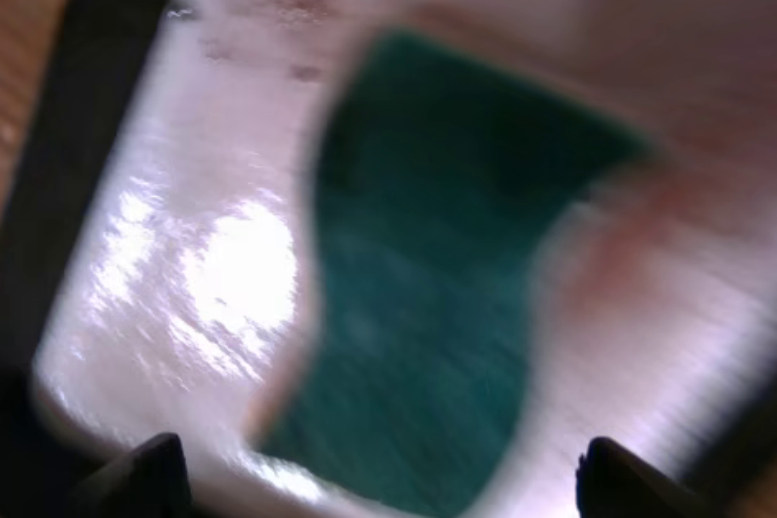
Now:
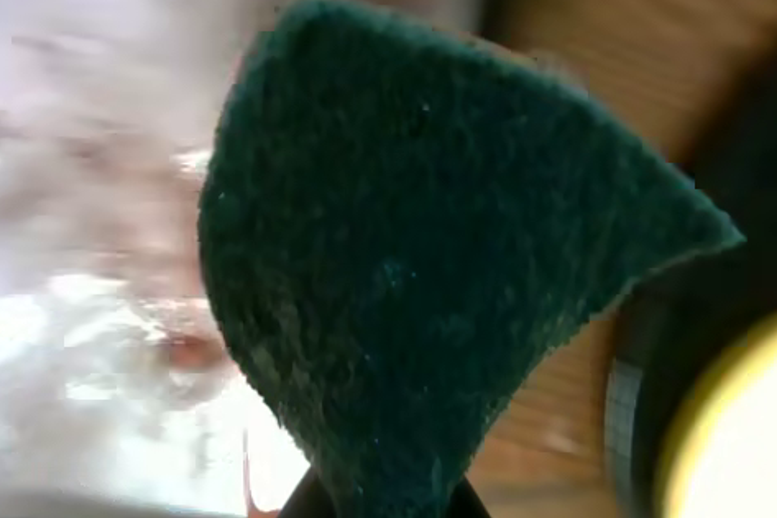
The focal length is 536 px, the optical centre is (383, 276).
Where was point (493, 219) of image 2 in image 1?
moved
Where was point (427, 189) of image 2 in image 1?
moved
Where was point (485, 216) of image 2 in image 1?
moved
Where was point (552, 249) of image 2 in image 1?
moved
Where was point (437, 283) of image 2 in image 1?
moved
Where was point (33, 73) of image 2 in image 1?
out of view
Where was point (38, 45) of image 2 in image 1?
out of view
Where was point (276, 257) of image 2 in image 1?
moved
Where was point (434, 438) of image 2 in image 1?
on the gripper
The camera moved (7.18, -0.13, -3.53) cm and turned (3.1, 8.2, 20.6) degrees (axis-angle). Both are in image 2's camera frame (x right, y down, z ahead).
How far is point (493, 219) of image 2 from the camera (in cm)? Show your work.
Match in image 1: it moved, so can't triangulate
Depth by eye ≈ 7.4 cm
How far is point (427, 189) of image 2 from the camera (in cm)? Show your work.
Match in image 1: it moved, so can't triangulate
Depth by eye ≈ 7.3 cm
